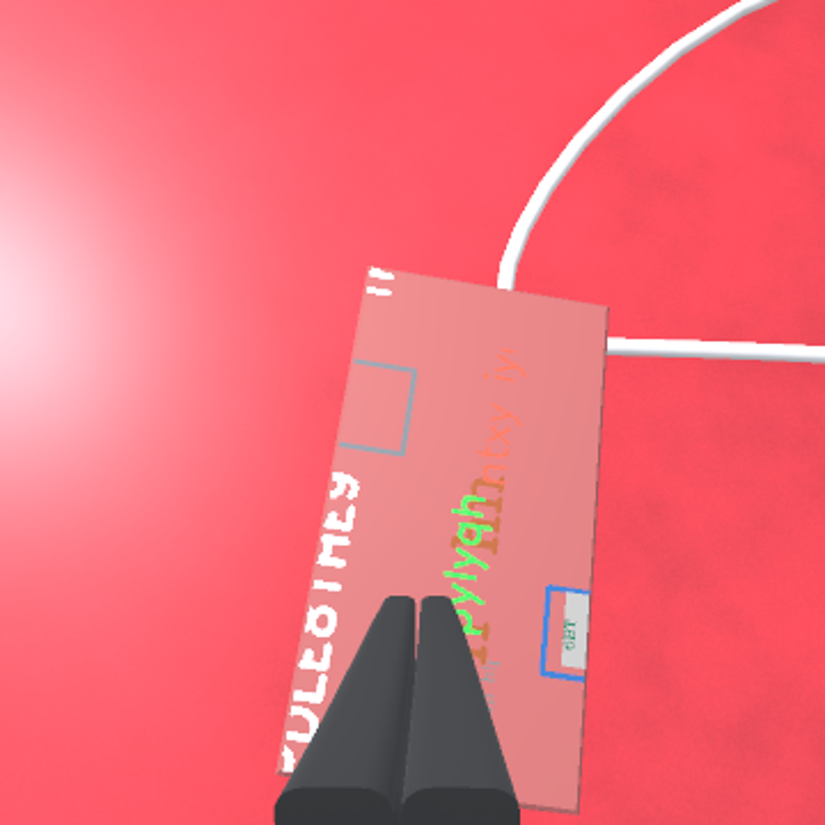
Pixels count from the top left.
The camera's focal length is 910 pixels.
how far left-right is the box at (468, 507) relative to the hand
Right by 0.9 cm.
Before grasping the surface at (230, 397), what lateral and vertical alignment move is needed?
Left by 5.4 cm, then up by 0.7 cm.
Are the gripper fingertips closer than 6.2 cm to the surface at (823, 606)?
No.
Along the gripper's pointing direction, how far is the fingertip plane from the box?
4.6 cm.
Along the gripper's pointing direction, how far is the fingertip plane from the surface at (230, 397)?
9.9 cm.
